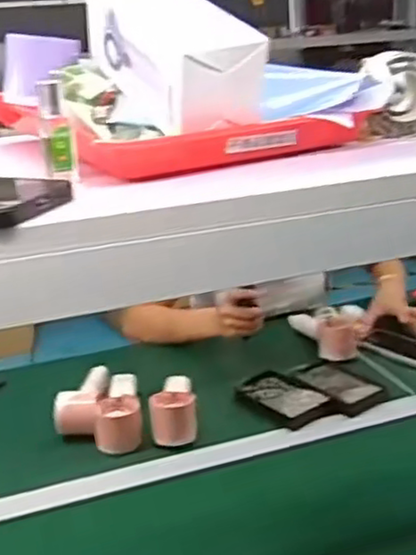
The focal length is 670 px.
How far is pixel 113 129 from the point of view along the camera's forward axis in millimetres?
508

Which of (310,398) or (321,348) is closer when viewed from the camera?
(310,398)

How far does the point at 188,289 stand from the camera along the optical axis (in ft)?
5.025

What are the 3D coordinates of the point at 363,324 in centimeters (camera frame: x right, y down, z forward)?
(31.4, 9.4, 138.9)

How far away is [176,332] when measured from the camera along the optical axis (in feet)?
4.091

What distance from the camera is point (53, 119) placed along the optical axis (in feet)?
1.445

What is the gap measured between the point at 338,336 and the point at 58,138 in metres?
0.892

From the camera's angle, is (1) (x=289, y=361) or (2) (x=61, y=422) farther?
(1) (x=289, y=361)

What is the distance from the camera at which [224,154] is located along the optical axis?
0.470 metres

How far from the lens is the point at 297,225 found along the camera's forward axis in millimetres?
1445

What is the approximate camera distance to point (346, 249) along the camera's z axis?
4.774ft

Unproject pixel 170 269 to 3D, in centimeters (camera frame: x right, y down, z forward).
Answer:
(-8.5, -1.9, 152.7)

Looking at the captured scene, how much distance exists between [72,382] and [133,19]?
0.832m

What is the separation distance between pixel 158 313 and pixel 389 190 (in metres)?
0.696

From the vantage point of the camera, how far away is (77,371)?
1.205m

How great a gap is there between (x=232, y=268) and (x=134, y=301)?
0.242 metres

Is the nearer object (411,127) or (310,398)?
(411,127)

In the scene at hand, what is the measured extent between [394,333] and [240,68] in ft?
3.200

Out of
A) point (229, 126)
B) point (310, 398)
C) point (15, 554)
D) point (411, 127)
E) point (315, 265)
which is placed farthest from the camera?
point (315, 265)

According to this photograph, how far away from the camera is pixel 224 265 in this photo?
1.504 m

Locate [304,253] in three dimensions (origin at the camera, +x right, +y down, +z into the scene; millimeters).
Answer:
(205, -52, 1450)

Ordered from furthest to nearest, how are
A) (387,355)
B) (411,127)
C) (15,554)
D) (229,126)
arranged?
(387,355), (15,554), (411,127), (229,126)

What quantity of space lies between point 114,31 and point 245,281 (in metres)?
1.025
